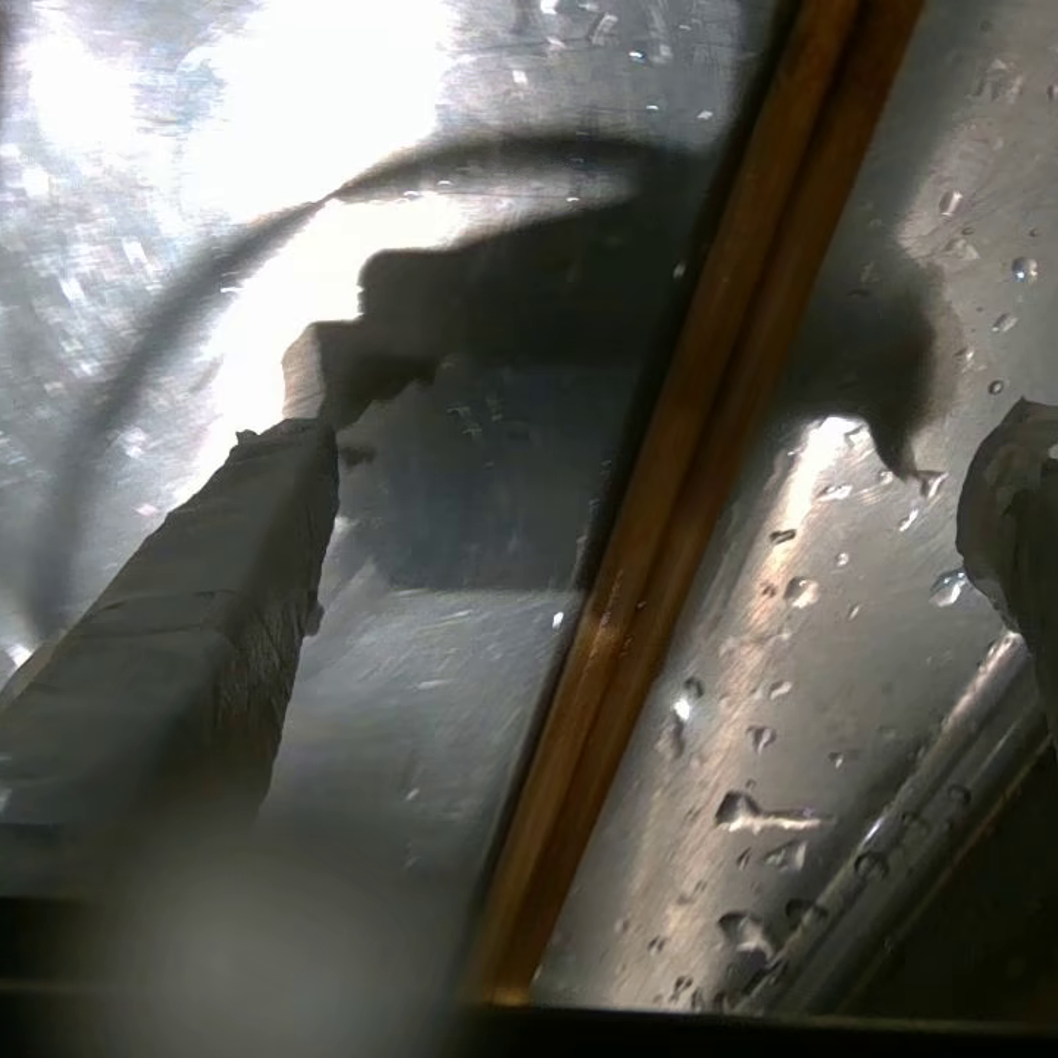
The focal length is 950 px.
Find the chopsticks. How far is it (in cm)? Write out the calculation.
Position in the image: (694, 485)
Endpoints: (633, 473), (723, 507)
Size in pixels = √((723 - 633)² + (507 - 473)²) = 96 px
Real size ≈ 1.6 cm
Distance = focal length × real size / size in pixels = 950 × 1.6 / 96 = 15.8 cm
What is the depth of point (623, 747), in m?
0.18
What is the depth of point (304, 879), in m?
0.19
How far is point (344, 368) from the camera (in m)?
0.15
